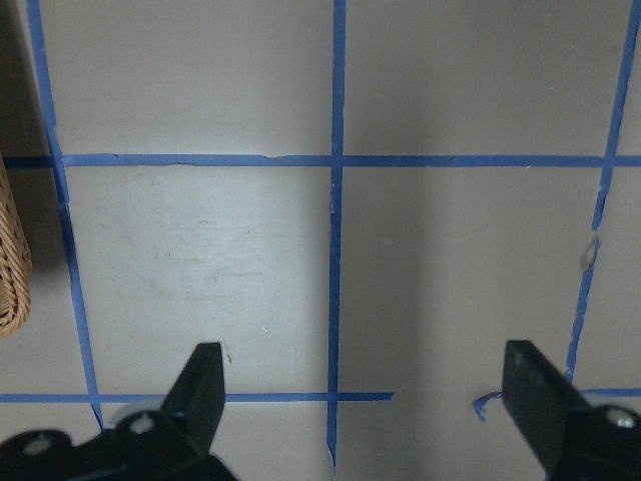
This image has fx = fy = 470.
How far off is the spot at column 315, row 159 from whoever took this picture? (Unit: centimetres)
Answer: 40.3 cm
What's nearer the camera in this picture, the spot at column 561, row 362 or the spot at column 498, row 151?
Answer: the spot at column 498, row 151
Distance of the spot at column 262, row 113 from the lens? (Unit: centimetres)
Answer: 39.1 cm
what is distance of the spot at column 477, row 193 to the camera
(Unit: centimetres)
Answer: 41.6 cm
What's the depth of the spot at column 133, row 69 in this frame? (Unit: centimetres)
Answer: 37.7 cm
